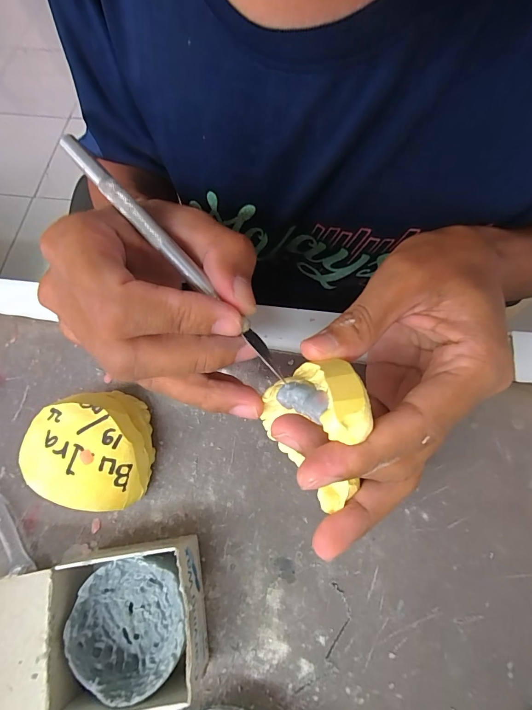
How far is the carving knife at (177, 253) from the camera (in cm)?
14.6
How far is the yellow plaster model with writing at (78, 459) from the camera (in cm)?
18.3
